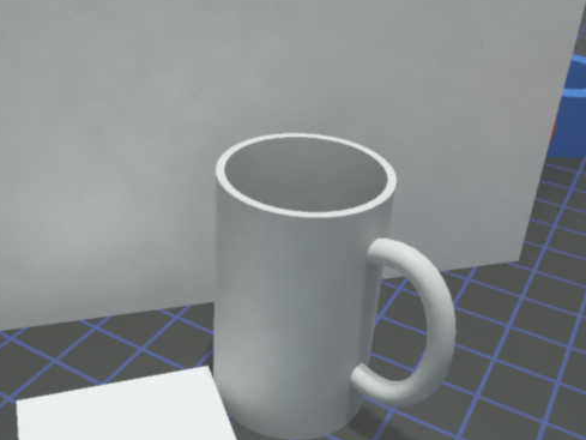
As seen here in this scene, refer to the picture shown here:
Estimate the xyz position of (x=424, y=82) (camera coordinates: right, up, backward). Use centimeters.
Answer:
(6.3, 6.7, -35.9)

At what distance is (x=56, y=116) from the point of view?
0.309 m

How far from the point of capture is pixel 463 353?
1.209 feet

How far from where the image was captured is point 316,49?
0.332m

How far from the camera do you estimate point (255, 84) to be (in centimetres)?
33.1

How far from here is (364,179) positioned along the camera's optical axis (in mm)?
308

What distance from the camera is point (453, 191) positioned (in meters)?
0.400

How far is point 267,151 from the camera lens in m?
0.312

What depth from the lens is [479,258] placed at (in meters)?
0.432

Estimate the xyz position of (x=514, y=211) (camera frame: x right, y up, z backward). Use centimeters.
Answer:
(12.2, 0.5, -42.2)

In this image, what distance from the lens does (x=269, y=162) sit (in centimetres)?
31.5

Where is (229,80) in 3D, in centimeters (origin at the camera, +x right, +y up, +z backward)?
(-2.8, 6.2, -32.6)
